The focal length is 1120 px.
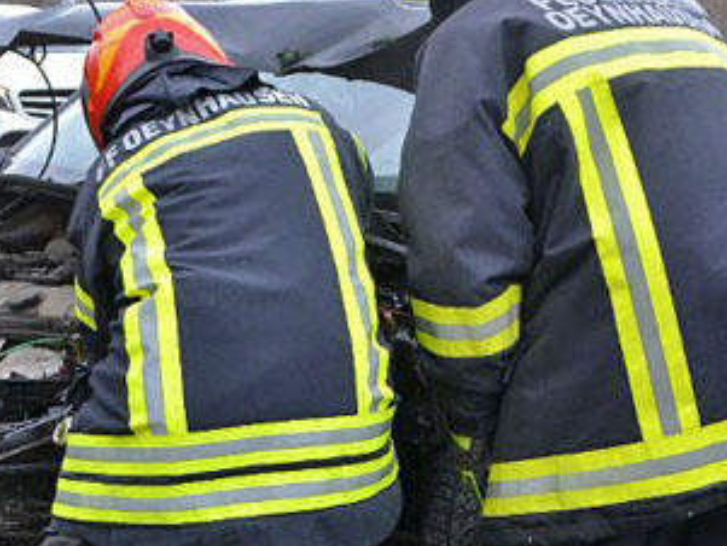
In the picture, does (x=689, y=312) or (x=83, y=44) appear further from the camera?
(x=83, y=44)

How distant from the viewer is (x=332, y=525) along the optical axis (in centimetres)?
211

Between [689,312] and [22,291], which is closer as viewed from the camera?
[689,312]

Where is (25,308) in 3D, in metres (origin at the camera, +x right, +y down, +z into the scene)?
(-0.98, 0.10, 3.16)

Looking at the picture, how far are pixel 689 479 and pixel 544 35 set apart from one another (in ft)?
2.90

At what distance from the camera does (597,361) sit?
2.17m

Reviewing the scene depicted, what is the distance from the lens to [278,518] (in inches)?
81.0

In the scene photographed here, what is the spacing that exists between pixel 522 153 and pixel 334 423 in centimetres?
64

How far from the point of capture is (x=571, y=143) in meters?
2.16

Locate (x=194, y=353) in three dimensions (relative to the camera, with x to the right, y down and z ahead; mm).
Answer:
(-313, 149, 2046)

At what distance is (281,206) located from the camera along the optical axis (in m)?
2.17

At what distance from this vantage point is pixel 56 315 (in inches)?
123

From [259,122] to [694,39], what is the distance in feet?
2.87

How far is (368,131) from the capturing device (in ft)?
12.1

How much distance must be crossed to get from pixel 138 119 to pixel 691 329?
116 cm

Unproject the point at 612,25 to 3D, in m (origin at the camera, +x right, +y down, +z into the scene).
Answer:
(0.48, -0.48, 2.25)

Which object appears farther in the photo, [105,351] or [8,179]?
[8,179]

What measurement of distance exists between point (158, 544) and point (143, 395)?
0.28 meters

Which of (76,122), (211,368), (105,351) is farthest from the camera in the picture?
(76,122)

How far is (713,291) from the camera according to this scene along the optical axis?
2134 millimetres

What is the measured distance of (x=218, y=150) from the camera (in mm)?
2177

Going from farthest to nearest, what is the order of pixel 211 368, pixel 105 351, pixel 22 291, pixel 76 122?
pixel 76 122
pixel 22 291
pixel 105 351
pixel 211 368

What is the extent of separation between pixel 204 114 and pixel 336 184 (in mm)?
302
